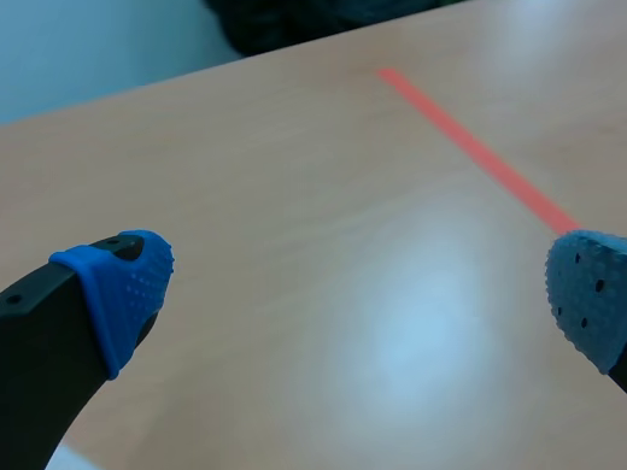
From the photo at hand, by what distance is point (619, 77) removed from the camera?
1.405ft

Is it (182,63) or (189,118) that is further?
(182,63)

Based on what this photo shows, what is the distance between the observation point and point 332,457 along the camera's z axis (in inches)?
9.51

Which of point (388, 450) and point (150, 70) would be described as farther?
point (150, 70)

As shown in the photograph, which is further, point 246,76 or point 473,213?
point 246,76

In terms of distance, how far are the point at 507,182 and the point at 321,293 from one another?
0.558 feet

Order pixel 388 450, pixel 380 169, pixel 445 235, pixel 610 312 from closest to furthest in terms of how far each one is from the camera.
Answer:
1. pixel 610 312
2. pixel 388 450
3. pixel 445 235
4. pixel 380 169

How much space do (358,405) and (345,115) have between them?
264 millimetres

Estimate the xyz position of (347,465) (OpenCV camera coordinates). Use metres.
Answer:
(0.017, 0.116, 0.238)

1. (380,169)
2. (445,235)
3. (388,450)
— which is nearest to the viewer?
(388,450)

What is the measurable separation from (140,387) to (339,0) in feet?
2.037

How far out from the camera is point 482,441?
24.3 centimetres

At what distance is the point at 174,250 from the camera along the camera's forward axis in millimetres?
337

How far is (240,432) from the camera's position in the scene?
9.93 inches

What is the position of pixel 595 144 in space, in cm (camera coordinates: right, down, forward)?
(22.8, -7.4, 37.6)

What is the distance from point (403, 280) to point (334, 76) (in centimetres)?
24.9

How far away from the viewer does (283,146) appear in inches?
15.96

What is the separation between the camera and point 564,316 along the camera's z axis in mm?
103

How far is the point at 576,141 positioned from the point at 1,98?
98.1 centimetres

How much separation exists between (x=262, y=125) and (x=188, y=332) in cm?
20.8

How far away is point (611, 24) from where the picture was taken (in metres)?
0.485

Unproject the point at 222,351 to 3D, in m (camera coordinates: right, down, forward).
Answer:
(-0.054, 0.069, 0.283)

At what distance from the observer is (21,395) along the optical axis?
7.3cm
